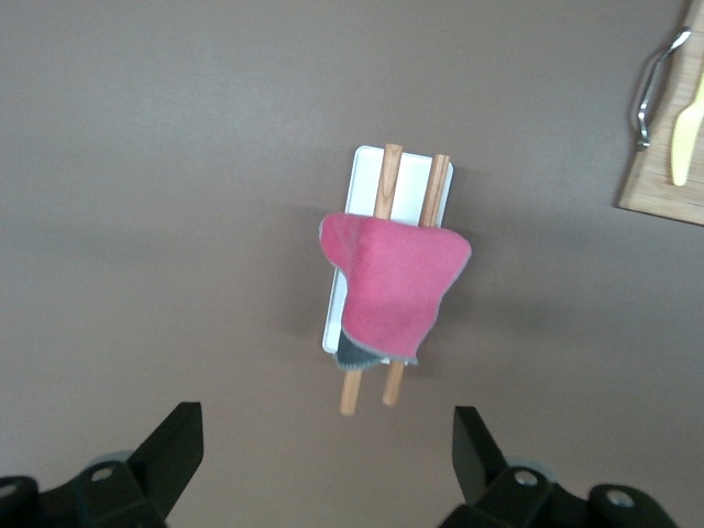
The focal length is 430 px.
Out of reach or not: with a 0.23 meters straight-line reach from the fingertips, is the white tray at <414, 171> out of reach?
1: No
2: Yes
2

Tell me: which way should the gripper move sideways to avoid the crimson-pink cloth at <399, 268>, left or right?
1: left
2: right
1

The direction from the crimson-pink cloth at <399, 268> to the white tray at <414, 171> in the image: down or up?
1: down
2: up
2

